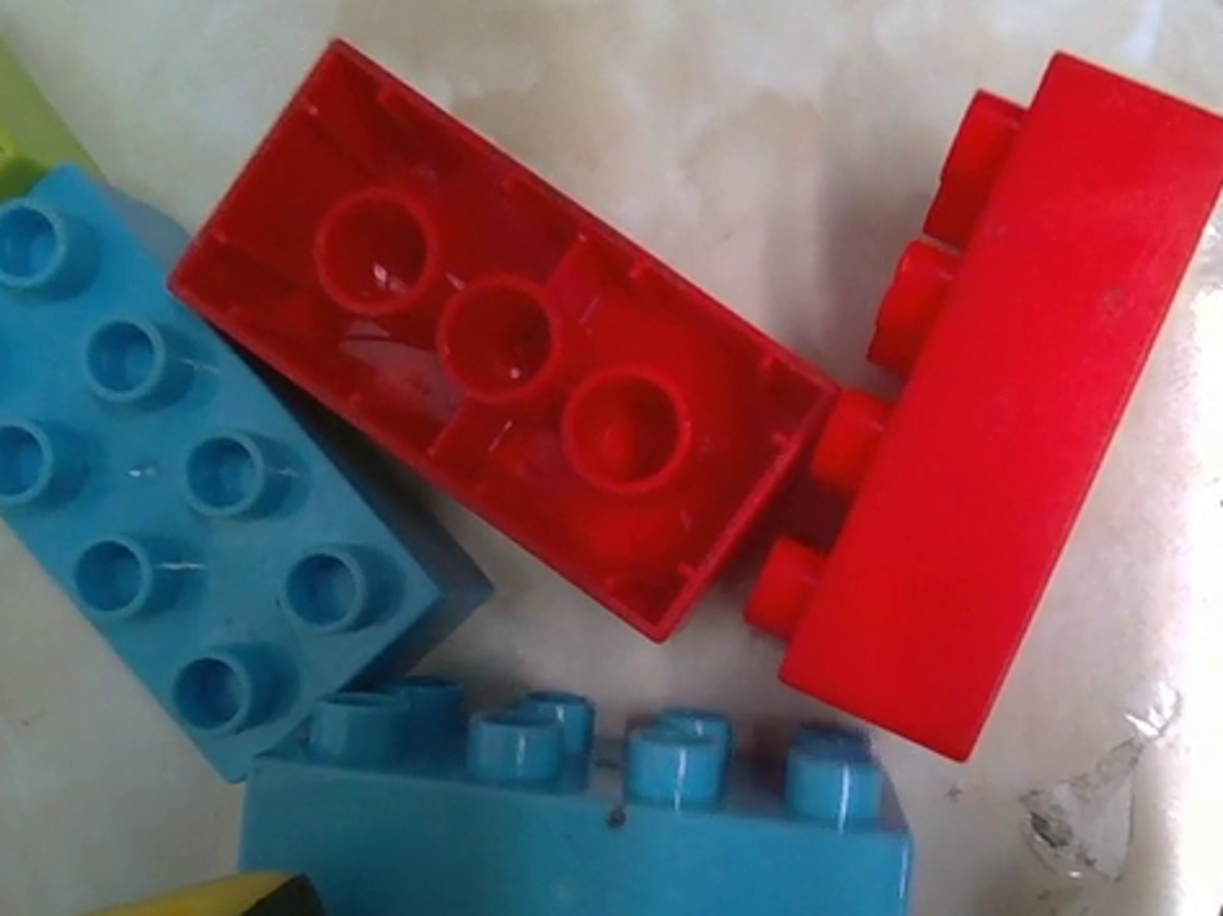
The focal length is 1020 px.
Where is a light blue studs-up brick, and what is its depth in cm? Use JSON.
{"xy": [166, 459], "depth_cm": 10.8}
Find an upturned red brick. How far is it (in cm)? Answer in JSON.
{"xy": [502, 329], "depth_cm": 10.8}
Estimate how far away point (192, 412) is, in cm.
10.8
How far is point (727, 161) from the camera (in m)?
0.125
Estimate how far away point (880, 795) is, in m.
0.105
